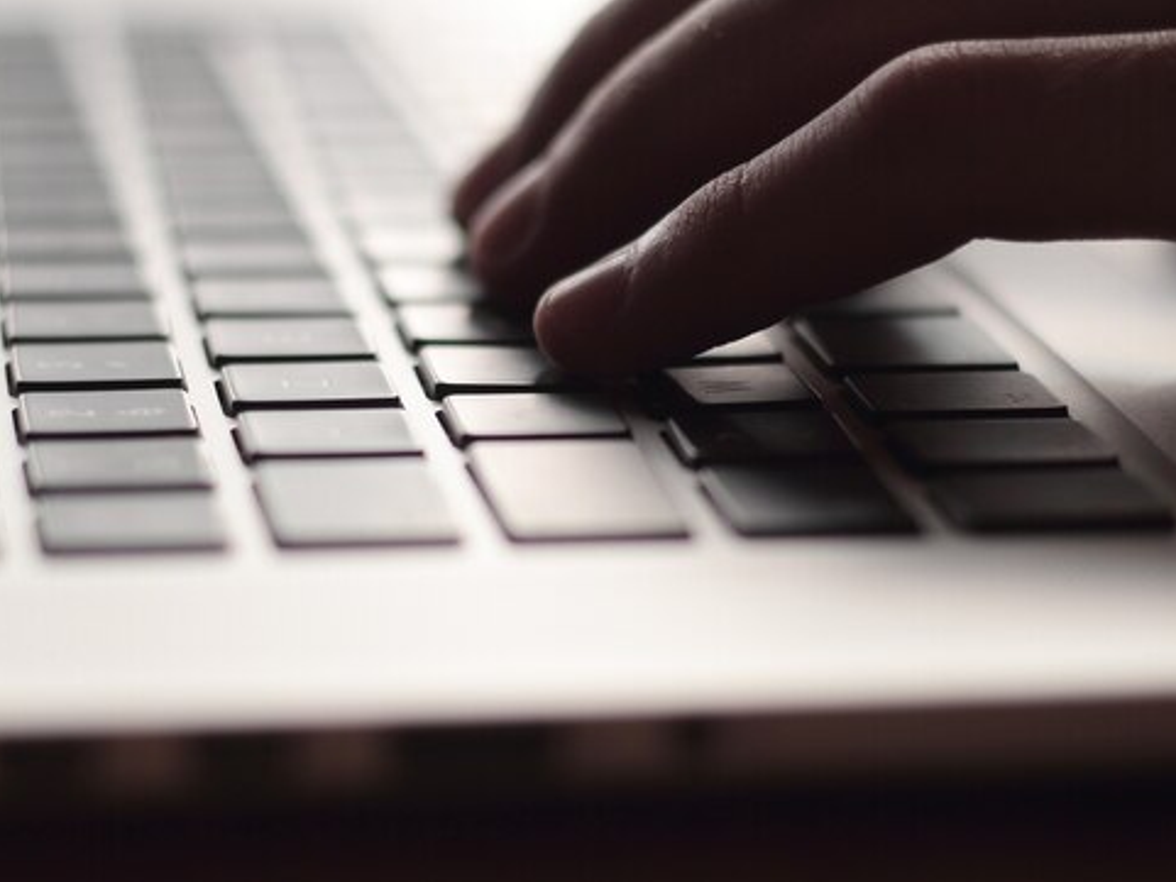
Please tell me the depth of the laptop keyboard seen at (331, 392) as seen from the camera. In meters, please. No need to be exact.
0.24 m

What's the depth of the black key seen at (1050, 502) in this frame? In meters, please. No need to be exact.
0.22 m

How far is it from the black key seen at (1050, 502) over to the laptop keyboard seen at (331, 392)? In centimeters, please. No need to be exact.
6 cm

